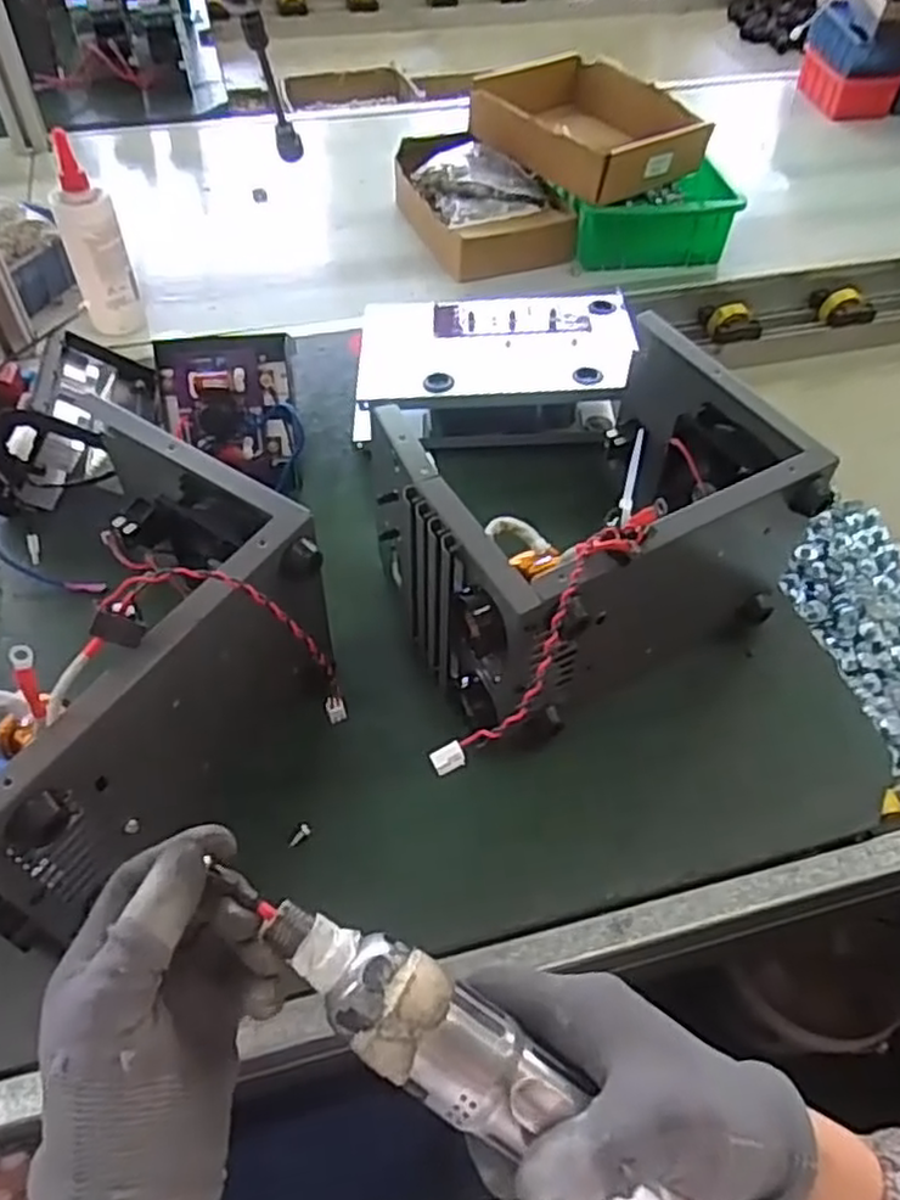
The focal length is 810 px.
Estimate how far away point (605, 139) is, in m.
0.871
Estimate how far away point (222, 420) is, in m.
0.615
